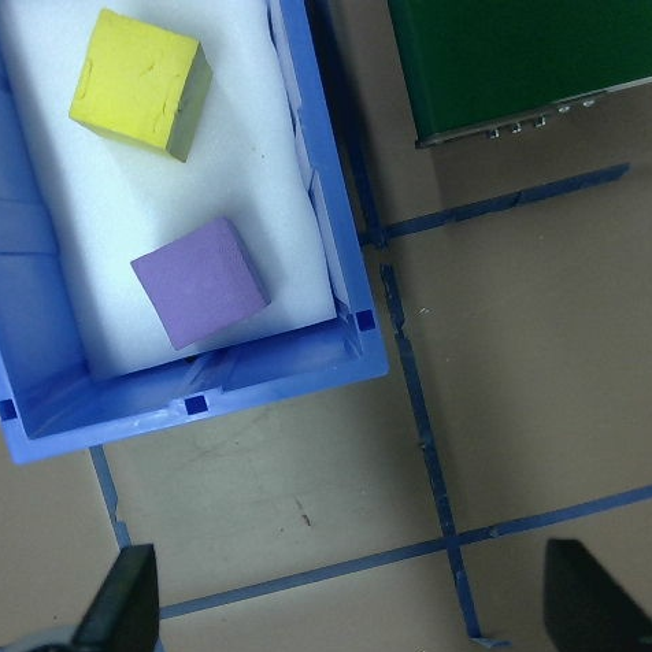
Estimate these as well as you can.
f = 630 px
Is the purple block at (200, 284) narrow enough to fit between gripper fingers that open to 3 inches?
Yes
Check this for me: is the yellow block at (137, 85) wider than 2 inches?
Yes
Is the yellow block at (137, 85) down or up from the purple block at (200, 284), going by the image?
up
